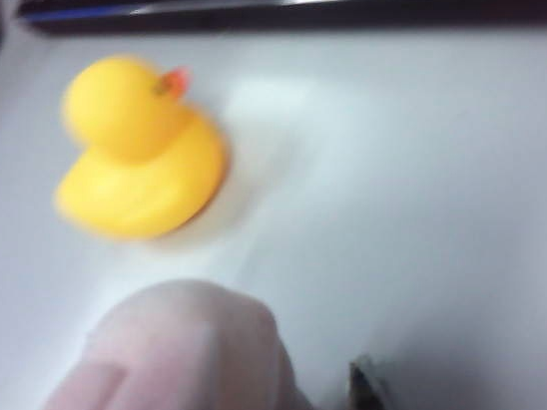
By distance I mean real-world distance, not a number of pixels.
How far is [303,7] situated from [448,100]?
0.167 feet

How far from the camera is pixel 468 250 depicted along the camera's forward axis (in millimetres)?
100

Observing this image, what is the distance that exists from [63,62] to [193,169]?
0.105 metres

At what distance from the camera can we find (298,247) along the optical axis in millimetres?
118

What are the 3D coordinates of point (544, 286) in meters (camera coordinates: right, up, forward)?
(0.056, -0.017, 0.091)

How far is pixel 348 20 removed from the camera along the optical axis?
0.134 metres

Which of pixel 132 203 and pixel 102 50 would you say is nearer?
pixel 132 203

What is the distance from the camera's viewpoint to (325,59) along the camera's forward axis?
13.7cm

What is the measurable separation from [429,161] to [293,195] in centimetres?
3.7

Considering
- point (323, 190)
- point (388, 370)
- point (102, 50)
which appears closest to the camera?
point (388, 370)

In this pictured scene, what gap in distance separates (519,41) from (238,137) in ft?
0.266

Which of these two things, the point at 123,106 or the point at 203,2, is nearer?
the point at 123,106

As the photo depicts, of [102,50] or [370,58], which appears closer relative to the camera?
[370,58]

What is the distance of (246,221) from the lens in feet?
0.418

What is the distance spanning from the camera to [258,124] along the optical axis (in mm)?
138

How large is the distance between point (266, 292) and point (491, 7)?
0.305 feet

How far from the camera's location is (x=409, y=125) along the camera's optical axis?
0.384ft

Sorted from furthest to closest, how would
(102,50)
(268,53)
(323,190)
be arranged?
(102,50), (268,53), (323,190)

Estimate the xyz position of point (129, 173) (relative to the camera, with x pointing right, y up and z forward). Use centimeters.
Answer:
(-3.9, 0.9, 12.4)

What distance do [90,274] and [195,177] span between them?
49 mm

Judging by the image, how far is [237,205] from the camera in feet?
0.429

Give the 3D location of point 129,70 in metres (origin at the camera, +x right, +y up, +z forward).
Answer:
(-0.035, 0.033, 0.114)

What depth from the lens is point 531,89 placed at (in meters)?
0.107
